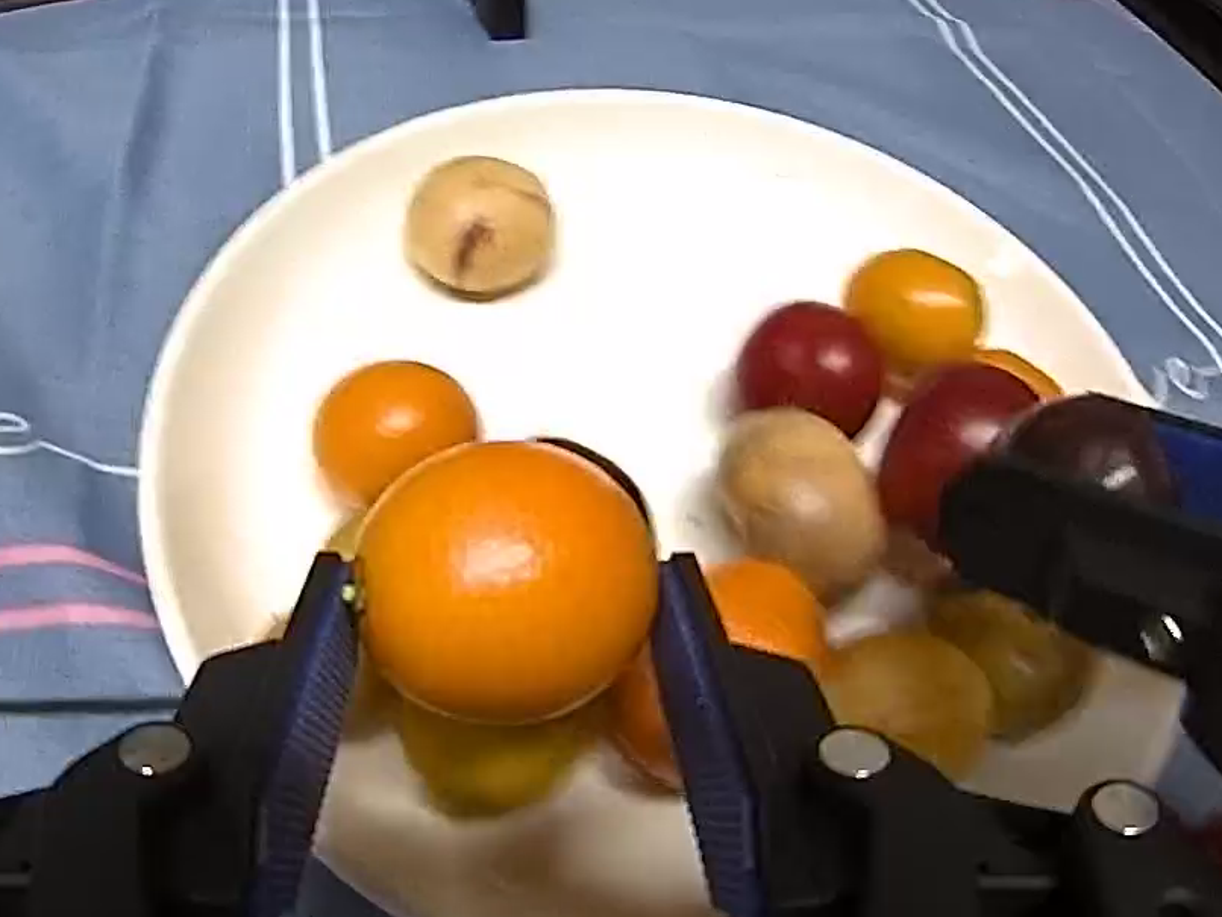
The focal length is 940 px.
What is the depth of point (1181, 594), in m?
0.078
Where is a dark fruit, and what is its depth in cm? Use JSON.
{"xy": [807, 356], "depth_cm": 20.7}
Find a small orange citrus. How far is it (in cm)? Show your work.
Pixel: (504, 563)
Opposite edges: (358, 582), (655, 582)
Apparent size = 655 - 358 = 297 px
Real size: about 3.7 cm
Distance from the camera = focal length * real size / apparent size = 940 * 3.7 / 297 = 11.7 cm
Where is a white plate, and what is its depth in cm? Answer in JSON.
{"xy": [698, 212], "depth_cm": 28.2}
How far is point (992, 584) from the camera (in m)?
0.107
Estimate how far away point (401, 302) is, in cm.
24.8
